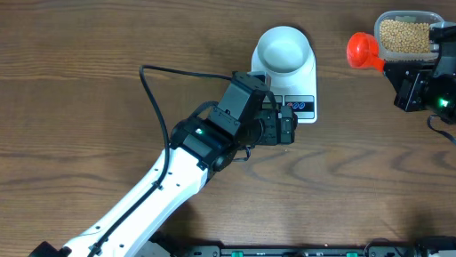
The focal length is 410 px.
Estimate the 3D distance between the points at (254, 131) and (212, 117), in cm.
9.6
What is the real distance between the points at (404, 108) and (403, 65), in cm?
8.3
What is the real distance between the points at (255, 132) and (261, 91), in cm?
10.2
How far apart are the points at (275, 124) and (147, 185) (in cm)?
26.3
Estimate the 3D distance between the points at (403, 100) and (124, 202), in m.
0.41
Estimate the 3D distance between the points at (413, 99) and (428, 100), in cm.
2.1
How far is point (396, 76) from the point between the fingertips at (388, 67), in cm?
2.7
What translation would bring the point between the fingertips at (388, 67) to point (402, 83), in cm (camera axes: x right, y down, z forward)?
1.6, 2.8, -2.3
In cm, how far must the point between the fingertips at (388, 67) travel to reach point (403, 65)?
4.5
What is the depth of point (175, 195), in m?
0.49
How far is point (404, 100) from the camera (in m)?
0.60
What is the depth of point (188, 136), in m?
0.54
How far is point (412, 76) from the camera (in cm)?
58.0
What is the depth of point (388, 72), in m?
0.68
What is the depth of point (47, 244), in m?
0.42
